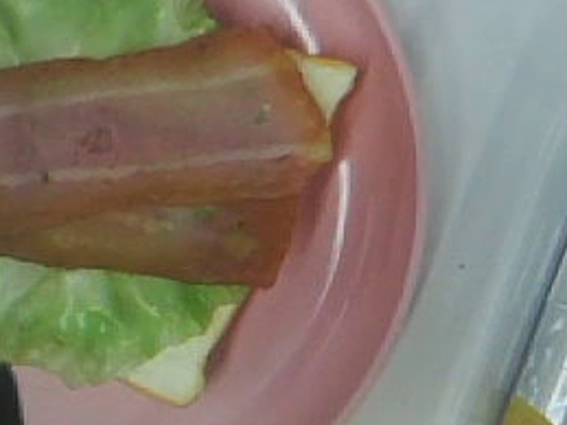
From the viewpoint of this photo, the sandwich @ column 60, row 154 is 12 in away.
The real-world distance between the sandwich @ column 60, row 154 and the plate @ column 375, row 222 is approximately 4 in.
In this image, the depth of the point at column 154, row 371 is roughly 12 in.
